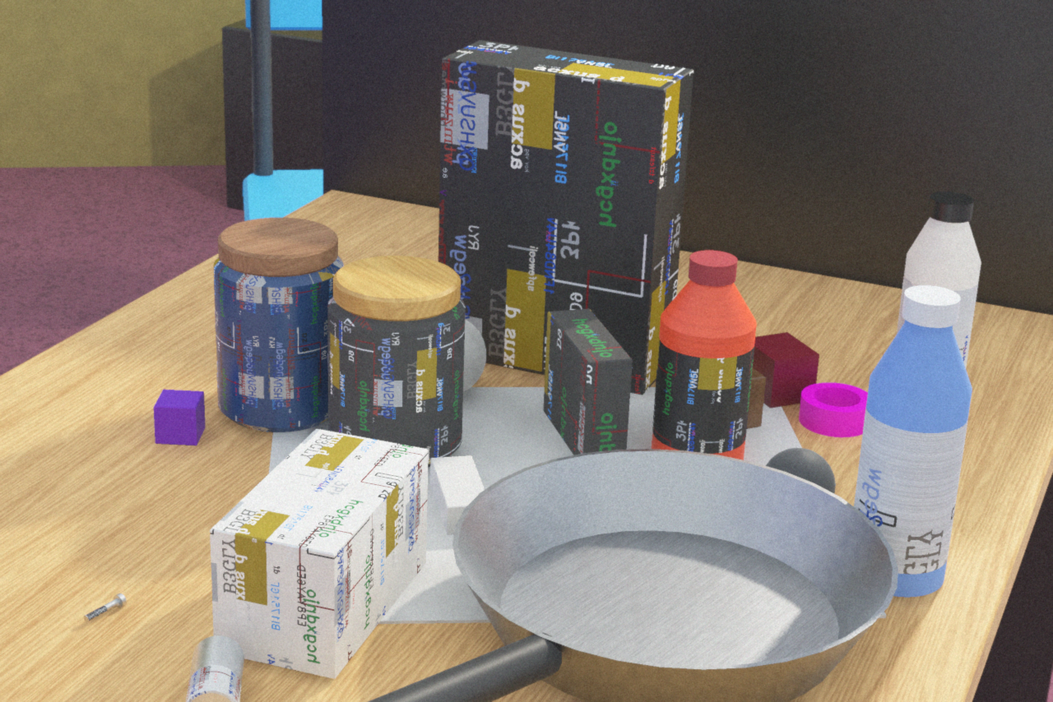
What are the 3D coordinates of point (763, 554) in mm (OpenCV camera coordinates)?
(139, 119, 1059)

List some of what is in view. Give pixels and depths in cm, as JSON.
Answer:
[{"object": "pan", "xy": [663, 581], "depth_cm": 102.6}, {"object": "block", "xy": [454, 487], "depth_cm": 109.1}]

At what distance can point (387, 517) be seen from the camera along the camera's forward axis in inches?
38.02

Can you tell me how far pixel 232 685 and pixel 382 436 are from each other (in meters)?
0.275

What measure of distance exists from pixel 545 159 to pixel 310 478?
354 mm

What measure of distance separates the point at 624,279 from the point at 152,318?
0.375 m

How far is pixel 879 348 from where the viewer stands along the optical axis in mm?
1372

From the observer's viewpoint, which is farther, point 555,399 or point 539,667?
point 555,399

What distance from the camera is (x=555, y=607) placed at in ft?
3.265

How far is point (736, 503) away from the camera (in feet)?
3.526

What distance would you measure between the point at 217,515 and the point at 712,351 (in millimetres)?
320

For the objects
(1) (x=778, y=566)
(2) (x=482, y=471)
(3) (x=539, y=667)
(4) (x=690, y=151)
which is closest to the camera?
(3) (x=539, y=667)

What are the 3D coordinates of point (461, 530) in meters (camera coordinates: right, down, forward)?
(-0.036, 0.098, 0.989)

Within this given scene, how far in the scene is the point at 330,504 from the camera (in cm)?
94.8

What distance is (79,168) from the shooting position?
13.429 feet

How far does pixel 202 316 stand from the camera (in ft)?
4.524

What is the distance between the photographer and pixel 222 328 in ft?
3.862

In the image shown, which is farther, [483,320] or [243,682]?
[483,320]
